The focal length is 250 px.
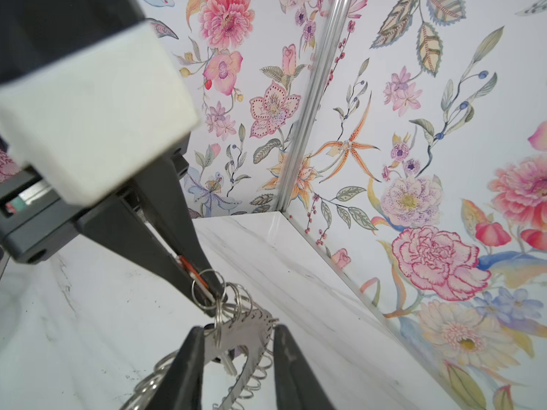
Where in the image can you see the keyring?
[250, 323]

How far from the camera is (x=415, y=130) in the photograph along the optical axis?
55.9 cm

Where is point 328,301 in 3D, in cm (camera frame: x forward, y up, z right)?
(58.6, -20.3, 11.8)

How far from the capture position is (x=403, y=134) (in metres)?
0.58

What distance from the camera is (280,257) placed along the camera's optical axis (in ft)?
2.17

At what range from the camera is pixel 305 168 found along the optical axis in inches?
32.37

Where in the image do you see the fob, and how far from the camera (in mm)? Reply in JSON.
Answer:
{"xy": [189, 268], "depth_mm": 119}

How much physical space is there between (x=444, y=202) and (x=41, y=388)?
0.72 m

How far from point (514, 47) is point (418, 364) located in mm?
533

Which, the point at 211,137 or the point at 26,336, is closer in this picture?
the point at 26,336

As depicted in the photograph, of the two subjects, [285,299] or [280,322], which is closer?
[280,322]

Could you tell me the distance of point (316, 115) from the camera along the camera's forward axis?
0.77m

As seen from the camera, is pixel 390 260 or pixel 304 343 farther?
pixel 390 260

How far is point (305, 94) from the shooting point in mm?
746

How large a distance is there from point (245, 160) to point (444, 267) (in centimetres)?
53.0

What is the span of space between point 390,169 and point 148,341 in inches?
23.37

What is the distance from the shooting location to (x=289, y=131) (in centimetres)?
78.5

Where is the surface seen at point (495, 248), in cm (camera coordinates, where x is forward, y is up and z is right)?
(47.6, -6.8, 36.7)

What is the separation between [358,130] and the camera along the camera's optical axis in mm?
663
